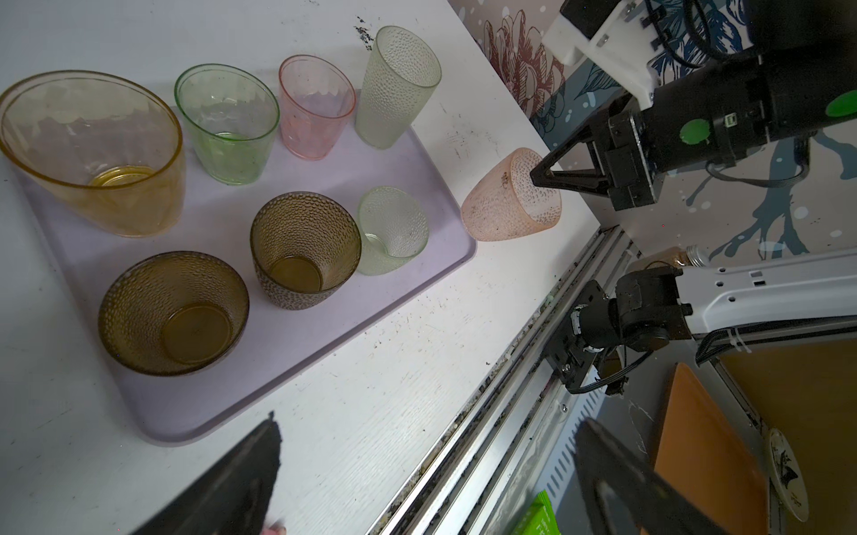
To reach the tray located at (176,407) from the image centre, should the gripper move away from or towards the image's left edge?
Towards
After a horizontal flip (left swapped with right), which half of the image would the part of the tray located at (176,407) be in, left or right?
Right
